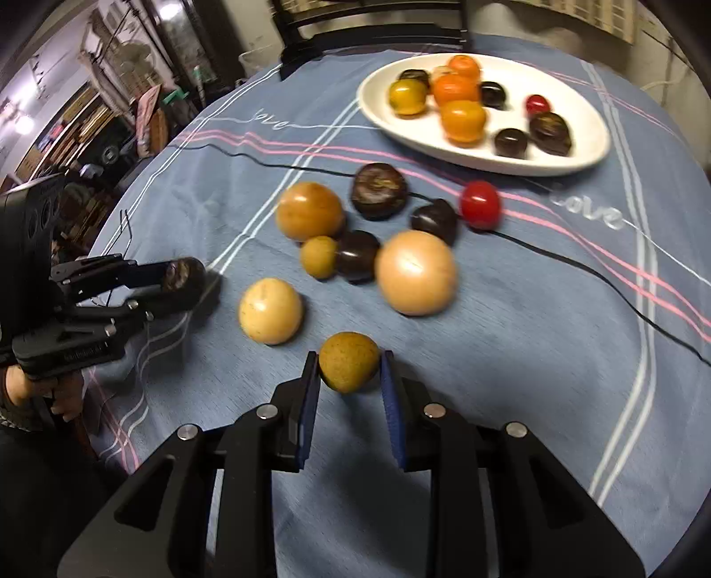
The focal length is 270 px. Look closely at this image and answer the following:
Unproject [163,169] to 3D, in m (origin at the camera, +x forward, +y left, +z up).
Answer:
(0.345, 0.317, 0.204)

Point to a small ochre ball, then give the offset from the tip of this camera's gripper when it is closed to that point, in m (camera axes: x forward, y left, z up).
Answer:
(319, 257), offset (0.033, 0.021, 0.057)

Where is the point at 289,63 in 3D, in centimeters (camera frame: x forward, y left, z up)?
(39.2, 12.6, 45.0)

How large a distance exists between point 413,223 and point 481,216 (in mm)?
43

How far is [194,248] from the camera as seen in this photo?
0.223m

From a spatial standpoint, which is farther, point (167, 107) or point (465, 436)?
point (167, 107)

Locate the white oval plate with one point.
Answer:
(591,146)

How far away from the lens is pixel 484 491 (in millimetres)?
95

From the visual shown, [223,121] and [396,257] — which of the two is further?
[223,121]

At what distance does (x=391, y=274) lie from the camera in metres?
0.137

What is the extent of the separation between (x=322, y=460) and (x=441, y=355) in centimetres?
8.4

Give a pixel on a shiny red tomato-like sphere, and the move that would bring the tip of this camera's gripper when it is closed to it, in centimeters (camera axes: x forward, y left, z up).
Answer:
(479, 204), offset (1.7, -7.5, 8.8)

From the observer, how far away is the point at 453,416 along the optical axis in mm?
71

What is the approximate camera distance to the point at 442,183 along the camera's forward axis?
0.187 metres

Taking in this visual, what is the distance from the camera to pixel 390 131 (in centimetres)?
18.0

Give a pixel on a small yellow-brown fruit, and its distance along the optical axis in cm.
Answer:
(349,361), 11.2 cm

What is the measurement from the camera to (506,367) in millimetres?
122

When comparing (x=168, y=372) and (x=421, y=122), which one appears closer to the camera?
(x=168, y=372)

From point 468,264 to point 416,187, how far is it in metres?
0.074

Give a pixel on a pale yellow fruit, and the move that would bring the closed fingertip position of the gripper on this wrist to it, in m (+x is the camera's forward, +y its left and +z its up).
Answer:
(270, 310), offset (0.012, 0.045, 0.026)

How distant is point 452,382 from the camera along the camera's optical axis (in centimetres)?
12.7

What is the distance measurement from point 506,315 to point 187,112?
2221 mm
